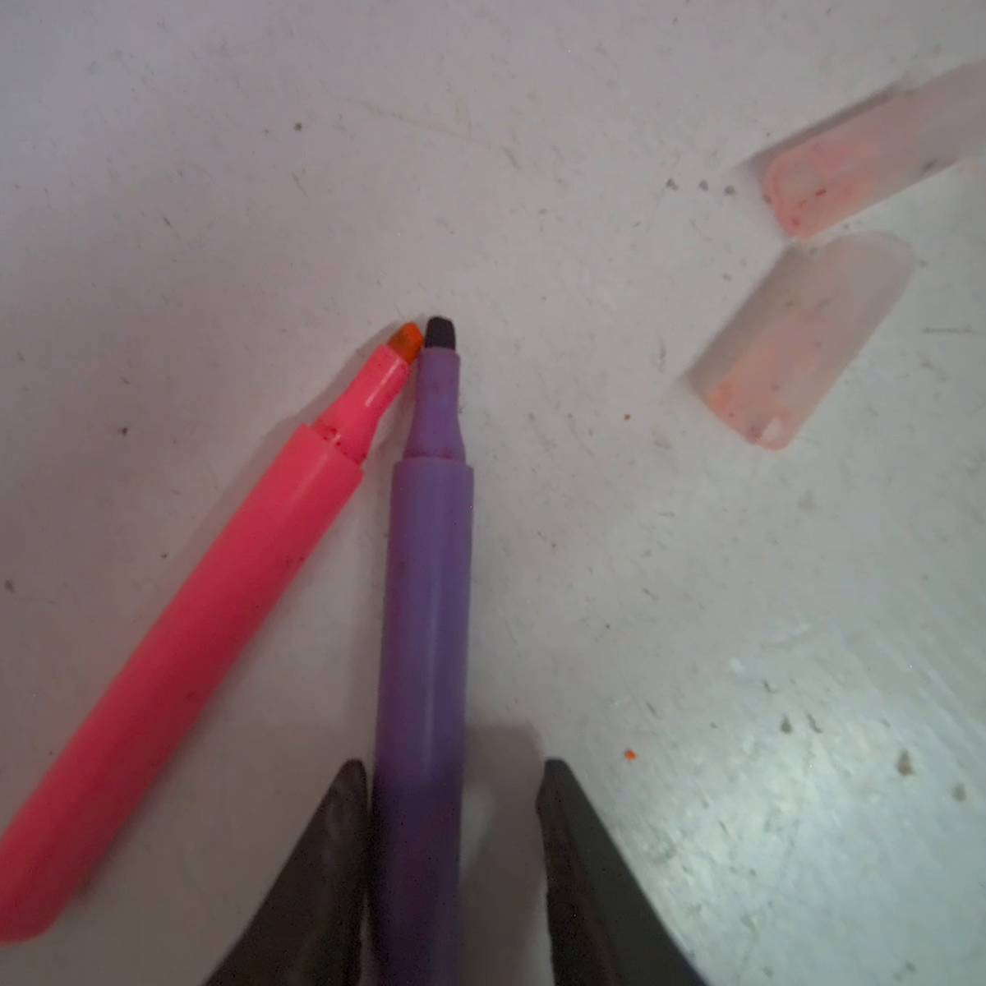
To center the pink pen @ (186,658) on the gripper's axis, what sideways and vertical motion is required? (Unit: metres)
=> left: 0.045 metres and up: 0.021 metres
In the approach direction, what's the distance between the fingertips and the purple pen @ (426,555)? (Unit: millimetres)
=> ~15 millimetres
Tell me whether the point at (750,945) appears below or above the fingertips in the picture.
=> below
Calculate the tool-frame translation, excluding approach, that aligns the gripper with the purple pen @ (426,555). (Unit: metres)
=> left: 0.003 metres and up: 0.037 metres
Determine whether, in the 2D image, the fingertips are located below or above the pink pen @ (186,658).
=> below
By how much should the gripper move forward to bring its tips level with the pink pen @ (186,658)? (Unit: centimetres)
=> ~1.1 centimetres
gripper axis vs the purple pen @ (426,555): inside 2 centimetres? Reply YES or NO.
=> NO
